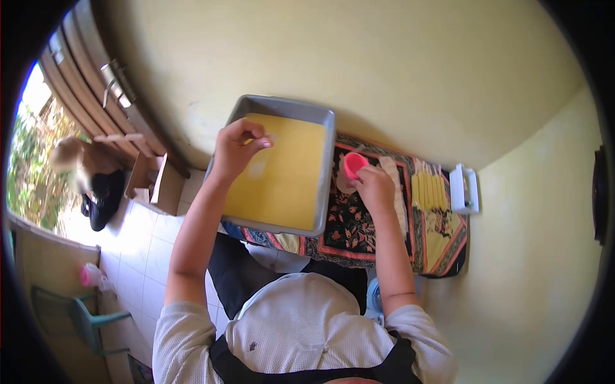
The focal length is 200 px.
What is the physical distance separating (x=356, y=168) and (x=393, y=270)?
284 mm

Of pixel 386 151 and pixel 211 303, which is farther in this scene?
pixel 211 303

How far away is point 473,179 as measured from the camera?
657mm

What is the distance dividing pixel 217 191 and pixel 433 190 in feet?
2.423

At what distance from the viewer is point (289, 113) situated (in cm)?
59.0

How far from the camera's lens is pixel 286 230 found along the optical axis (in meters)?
0.429

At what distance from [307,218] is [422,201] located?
44.7 centimetres

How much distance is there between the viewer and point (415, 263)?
1.904ft

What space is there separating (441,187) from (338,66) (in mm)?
635

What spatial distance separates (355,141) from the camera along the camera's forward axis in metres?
0.690

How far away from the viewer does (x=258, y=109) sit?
0.582m

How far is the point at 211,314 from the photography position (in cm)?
94.9

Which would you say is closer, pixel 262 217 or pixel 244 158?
pixel 244 158

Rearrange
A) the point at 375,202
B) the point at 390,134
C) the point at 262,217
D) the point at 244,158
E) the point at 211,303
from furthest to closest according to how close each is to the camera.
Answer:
the point at 211,303, the point at 390,134, the point at 262,217, the point at 375,202, the point at 244,158

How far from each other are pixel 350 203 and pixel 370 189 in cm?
17.1

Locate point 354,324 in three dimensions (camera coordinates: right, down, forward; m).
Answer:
(0.085, 0.243, 0.302)

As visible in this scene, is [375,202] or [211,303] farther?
[211,303]

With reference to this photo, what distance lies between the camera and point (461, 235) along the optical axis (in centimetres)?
65.9

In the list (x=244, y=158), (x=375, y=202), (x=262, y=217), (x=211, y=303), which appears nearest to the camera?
(x=244, y=158)

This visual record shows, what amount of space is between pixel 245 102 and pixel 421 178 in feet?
2.245

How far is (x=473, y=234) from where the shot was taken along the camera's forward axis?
646 mm

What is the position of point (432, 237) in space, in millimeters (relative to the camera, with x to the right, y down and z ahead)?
(469, 167, 627)

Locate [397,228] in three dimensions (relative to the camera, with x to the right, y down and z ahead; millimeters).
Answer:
(216, 83, 443)
